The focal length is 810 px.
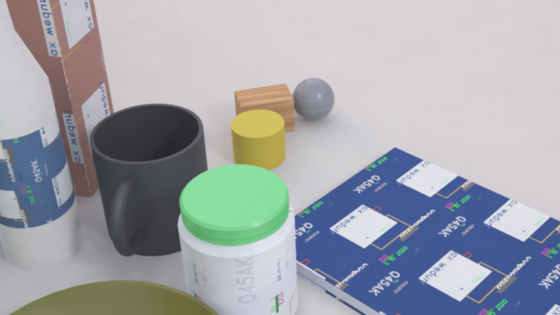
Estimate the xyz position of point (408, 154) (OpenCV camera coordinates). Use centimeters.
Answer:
(10.9, -0.2, 68.2)

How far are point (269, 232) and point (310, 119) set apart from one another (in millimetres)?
274

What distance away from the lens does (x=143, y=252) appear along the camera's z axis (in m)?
0.60

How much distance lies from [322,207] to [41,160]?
0.698 feet

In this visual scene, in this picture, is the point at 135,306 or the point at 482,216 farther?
the point at 482,216

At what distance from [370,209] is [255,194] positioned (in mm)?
149

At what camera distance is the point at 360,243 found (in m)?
0.59

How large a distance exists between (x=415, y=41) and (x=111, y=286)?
0.49m

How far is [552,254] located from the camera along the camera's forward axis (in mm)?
572

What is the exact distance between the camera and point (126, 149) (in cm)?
63.7

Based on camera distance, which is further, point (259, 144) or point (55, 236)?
point (259, 144)

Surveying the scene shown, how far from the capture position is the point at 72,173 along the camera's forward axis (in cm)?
66.0

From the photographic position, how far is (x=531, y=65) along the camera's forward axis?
0.83 metres

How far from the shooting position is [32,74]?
20.94 inches

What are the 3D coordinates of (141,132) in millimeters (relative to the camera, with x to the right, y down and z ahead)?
(-109, -19, 637)

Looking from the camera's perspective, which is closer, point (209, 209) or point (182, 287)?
point (209, 209)

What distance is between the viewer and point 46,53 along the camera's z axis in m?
0.60
